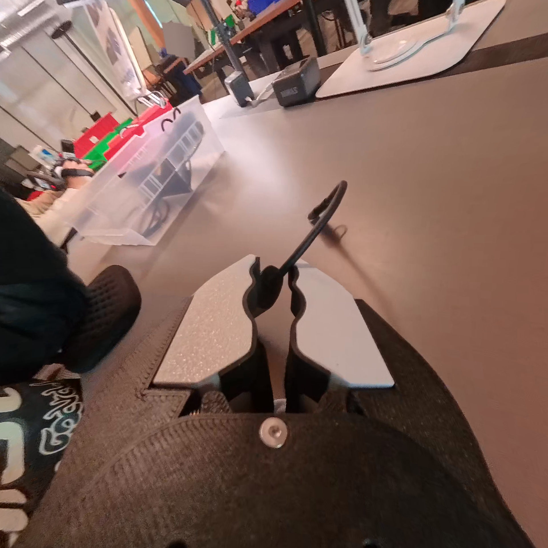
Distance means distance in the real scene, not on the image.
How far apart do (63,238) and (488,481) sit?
1.044m

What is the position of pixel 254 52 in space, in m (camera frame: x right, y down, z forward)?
(-0.176, -2.002, 2.075)

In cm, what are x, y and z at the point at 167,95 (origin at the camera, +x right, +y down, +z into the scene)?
(-181.5, -302.7, 390.5)

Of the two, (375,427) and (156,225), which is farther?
(156,225)

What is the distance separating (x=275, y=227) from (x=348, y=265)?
11.0cm

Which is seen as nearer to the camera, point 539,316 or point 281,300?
point 539,316

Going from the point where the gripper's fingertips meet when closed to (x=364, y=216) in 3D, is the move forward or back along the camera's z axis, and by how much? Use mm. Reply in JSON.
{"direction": "forward", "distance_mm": 76}

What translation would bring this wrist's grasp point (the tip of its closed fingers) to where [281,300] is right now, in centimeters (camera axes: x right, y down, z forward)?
(0.7, 3.3, 6.9)

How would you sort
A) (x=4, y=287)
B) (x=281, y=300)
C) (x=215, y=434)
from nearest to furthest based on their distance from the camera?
(x=215, y=434), (x=281, y=300), (x=4, y=287)

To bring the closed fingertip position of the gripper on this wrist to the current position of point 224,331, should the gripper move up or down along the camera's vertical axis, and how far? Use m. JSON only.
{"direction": "down", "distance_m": 0.028}

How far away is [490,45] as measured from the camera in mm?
270

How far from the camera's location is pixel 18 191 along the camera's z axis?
3.227 meters

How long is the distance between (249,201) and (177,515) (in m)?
0.334

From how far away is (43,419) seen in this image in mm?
252

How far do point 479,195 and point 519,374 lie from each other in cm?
13.2

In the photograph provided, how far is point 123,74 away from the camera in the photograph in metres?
0.984

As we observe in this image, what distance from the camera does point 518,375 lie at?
0.386 ft

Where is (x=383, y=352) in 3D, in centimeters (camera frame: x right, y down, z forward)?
(3.5, 2.5, 7.3)

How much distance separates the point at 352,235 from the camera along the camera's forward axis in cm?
21.6

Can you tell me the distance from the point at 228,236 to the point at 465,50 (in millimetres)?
372

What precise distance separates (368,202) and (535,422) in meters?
0.187

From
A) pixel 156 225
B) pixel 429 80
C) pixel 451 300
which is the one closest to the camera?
pixel 451 300

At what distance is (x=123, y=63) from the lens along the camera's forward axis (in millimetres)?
928

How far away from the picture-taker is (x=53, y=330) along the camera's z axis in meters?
0.303

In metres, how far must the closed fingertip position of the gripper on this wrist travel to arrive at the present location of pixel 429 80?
0.341

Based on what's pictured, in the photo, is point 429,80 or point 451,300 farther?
point 429,80

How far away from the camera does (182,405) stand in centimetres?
5.8
